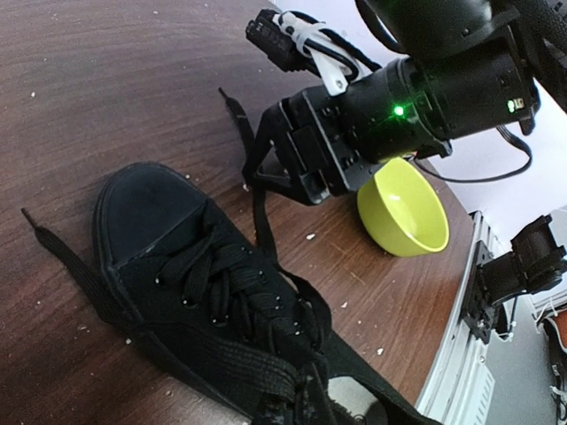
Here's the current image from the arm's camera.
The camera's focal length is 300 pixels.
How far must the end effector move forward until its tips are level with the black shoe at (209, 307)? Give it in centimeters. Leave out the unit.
4.2
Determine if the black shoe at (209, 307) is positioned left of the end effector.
yes
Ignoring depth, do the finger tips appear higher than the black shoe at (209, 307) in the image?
no
